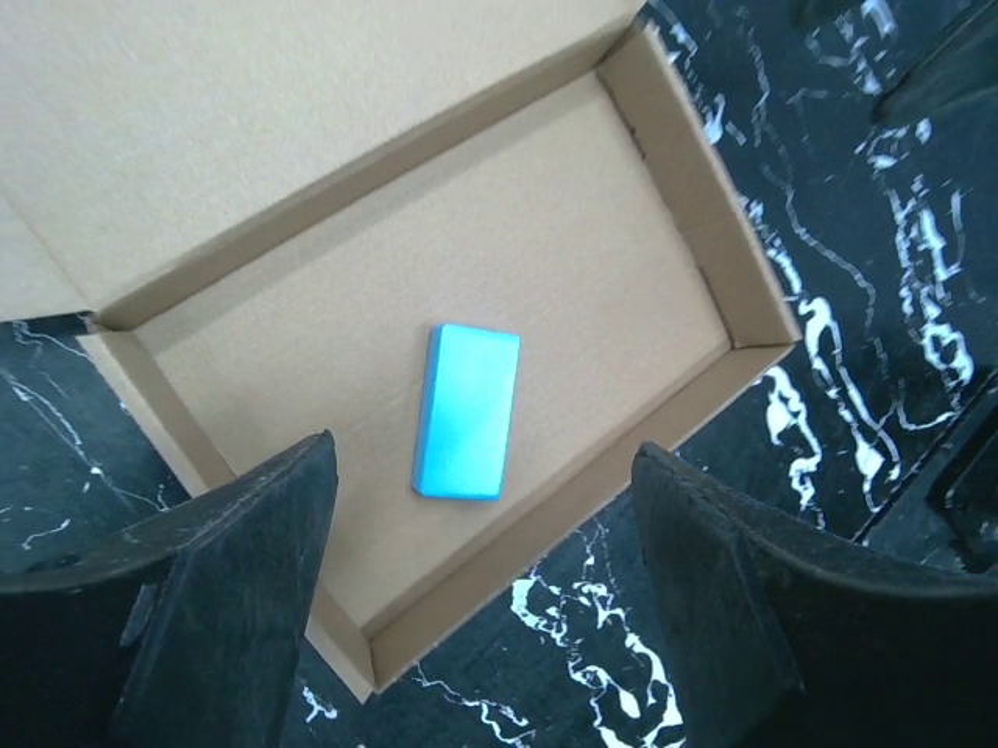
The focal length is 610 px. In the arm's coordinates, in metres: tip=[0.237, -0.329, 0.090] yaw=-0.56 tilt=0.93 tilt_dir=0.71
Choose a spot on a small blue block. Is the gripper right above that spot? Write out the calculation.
Small blue block: at (462, 443)
Going straight down, the gripper lands at: (418, 435)
Gap right in the picture ≈ 0.015 m
Gap up in the picture ≈ -0.003 m
Picture right, in the arm's axes = (cos(yaw), sin(yaw)) = (cos(-0.56), sin(-0.56)) = (0.847, -0.531)
Picture up, in the arm's axes = (-sin(yaw), cos(yaw)) = (0.531, 0.847)
Move = gap right × picture right + gap up × picture up = 0.015 × (0.847, -0.531) + (-0.003) × (0.531, 0.847) = (0.011, -0.011) m
Goal = tip + move = (0.237, -0.329) + (0.011, -0.011) = (0.248, -0.340) m
Length of the move = √(0.011² + (-0.011)²) = 0.016 m
Lined up (within 0.02 m)? 0.016 < 0.02, so yes
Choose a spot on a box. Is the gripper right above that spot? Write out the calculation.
Box: at (559, 211)
Going straight down, the gripper lands at: (418, 435)
Gap right in the picture ≈ 0.056 m
Gap up in the picture ≈ 0.082 m
Picture right, in the arm's axes = (cos(yaw), sin(yaw)) = (cos(-0.56), sin(-0.56)) = (0.847, -0.531)
Picture up, in the arm's axes = (-sin(yaw), cos(yaw)) = (0.531, 0.847)
Move = gap right × picture right + gap up × picture up = 0.056 × (0.847, -0.531) + 0.082 × (0.531, 0.847) = (0.091, 0.040) m
Goal = tip + move = (0.237, -0.329) + (0.091, 0.040) = (0.328, -0.289) m
Length of the move = √(0.091² + 0.040²) = 0.099 m
Lined up (within 0.02 m)? 0.099 ≥ 0.02, so no
